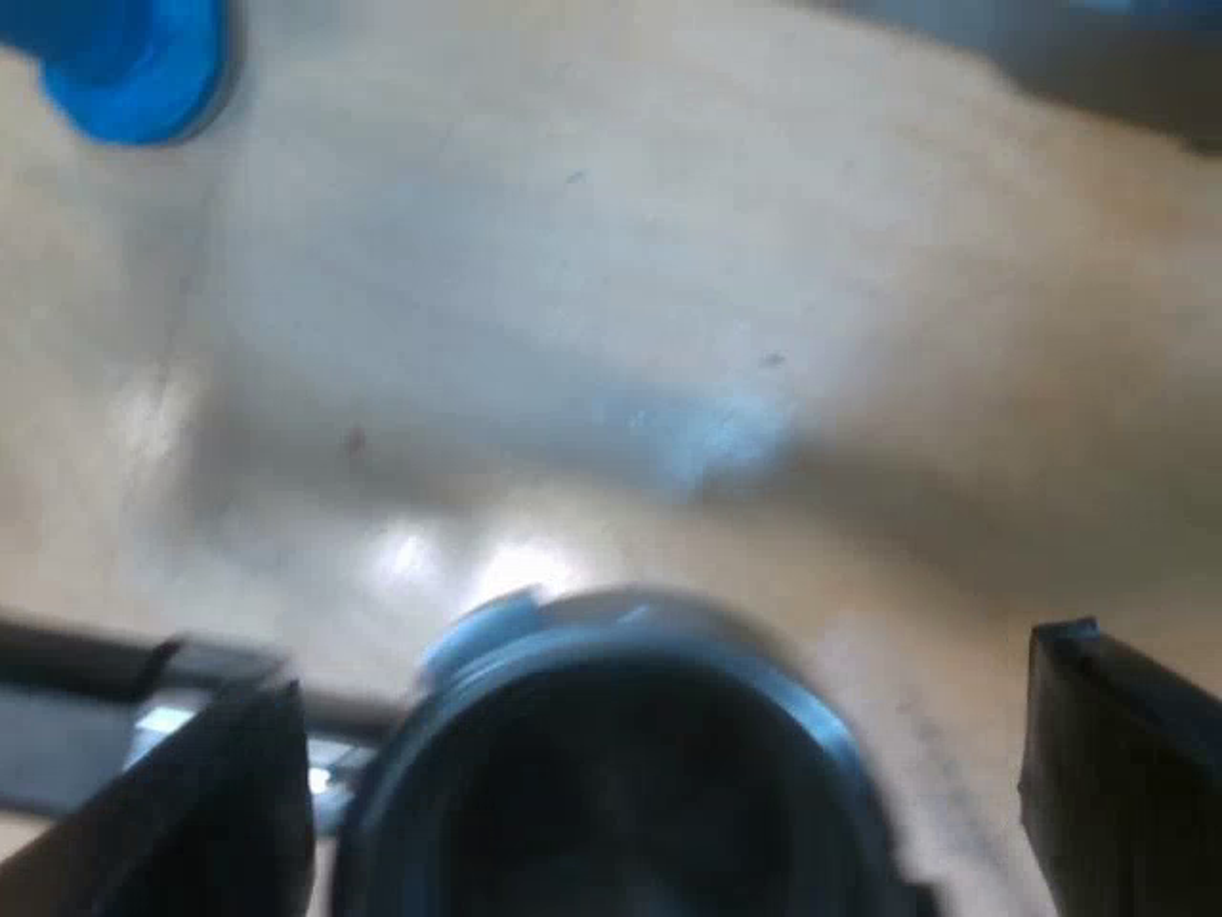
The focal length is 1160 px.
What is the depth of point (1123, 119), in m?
0.24
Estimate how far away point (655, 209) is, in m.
0.26
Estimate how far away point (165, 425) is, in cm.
29.3
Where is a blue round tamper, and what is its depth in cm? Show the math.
Pixel: (130, 65)
Opposite edges: (41, 72), (226, 72)
Size in pixels = 226 - 41 = 185 px
Real size ≈ 4.3 cm
Depth = focal length × real size / size in pixels = 1160 × 4.3 / 185 = 27.0 cm
